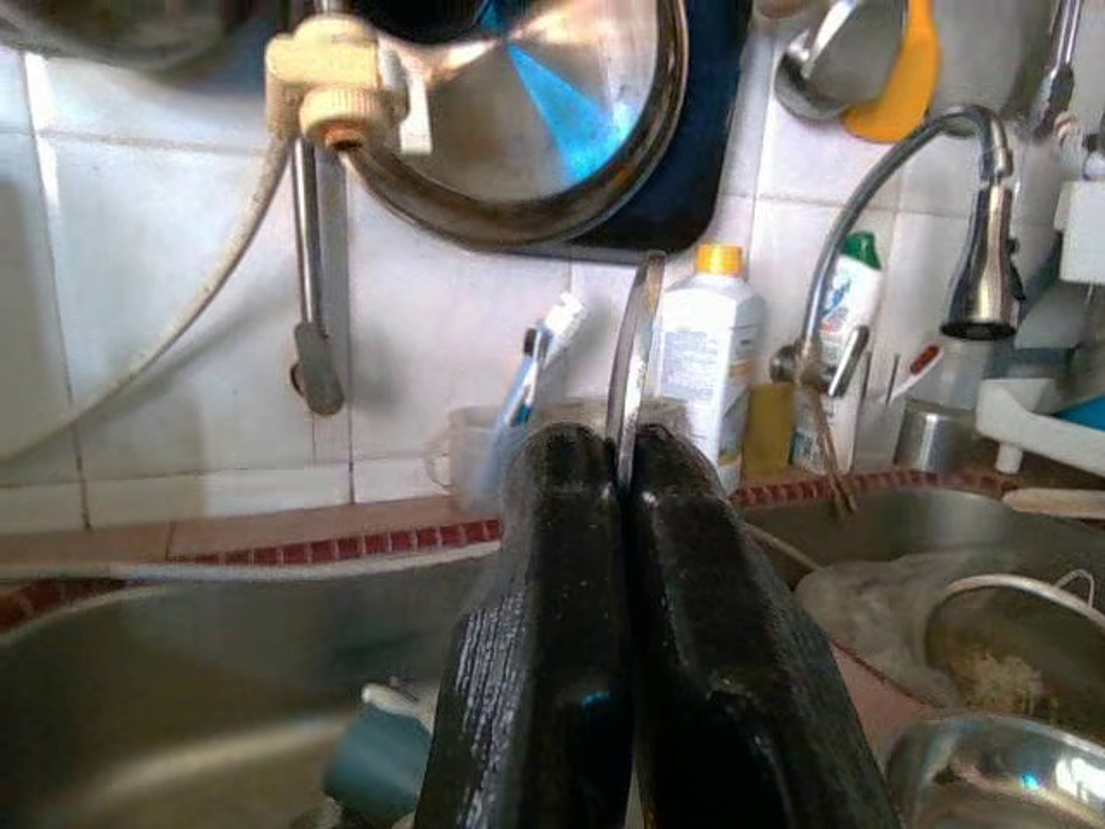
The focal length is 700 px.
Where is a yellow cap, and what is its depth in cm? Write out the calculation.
Location: (715, 258)
Opposite edges: (696, 257), (741, 261)
Apparent size = sqrt((741 - 696)^2 + (261 - 257)^2) = 45 px
Actual size: about 3.7 cm
Distance = focal length * actual size / apparent size = 700 * 3.7 / 45 = 57.6 cm
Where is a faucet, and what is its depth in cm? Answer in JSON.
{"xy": [988, 285], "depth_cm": 50.0}
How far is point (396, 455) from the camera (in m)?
0.59
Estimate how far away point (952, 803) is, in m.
0.30
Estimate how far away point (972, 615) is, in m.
0.65
